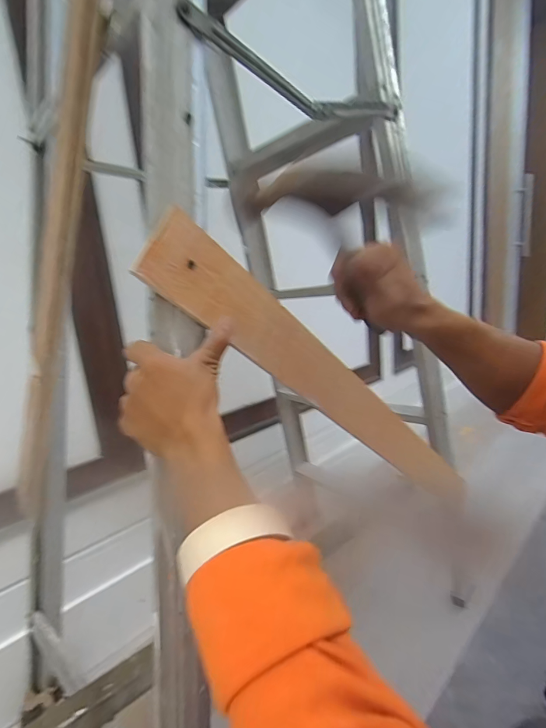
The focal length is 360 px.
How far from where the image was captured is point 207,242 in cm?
34.3

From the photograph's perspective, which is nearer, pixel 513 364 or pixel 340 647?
pixel 340 647

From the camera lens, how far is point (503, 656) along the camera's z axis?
2.557ft

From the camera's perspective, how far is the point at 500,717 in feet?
2.22

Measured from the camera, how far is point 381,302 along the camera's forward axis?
30.7 cm

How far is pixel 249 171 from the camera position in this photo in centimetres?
82.0

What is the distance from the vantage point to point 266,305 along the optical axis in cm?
39.6

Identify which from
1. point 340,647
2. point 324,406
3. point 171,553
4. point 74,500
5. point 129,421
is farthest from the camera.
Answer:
point 74,500

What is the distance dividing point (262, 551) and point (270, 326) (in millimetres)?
241

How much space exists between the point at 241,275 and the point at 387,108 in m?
0.42

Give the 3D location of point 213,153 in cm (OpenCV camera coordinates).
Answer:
(-13.0, -46.0, 78.2)

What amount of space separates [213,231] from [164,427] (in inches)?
27.22

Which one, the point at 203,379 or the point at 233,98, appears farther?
the point at 233,98

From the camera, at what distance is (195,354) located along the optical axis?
331 mm

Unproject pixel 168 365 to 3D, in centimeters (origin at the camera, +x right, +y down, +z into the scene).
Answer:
(-9.3, 0.2, 31.3)

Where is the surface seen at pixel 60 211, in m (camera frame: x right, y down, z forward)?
(-0.268, -0.193, 0.450)

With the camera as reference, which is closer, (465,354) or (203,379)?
(203,379)

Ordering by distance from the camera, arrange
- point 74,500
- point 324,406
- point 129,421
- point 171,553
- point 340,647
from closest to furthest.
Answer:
1. point 340,647
2. point 129,421
3. point 171,553
4. point 324,406
5. point 74,500

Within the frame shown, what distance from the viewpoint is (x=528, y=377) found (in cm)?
37.2

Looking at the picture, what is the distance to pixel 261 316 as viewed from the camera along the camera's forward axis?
1.282ft

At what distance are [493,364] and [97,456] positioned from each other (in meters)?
0.80

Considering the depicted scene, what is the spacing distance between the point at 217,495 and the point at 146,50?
38.0cm

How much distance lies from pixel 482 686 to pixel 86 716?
758 millimetres
